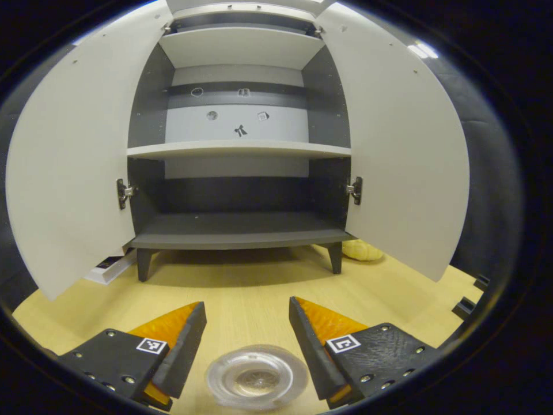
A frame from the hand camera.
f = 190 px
> Give me the depth of the light wood-grain table at column 242, row 288. Measure in meters. No need to be exact.
0.37 metres.
> Looking at this photo, would you say the tall cabinet at column 242, row 143 is nearer to the camera than point column 325, row 291? Reply YES or NO.
YES.
> 0.21 metres — is point column 272, row 289 closer than that to the camera? Reply YES or NO.
NO.
> How far from the camera would you say point column 204, row 297 is (meters)? No need to be exact.
0.32 metres.
> The light wood-grain table at column 242, row 288 and point column 363, row 215: distance (meters)? No need to be exact.
0.31 metres.
> Estimate the distance between the camera and point column 254, row 118. Measure in meters. No need to be exact.
0.57 metres.
> what's the gap in depth from point column 91, row 192 to point column 363, row 215
Measure in meters. No need to be exact.
0.17 metres.
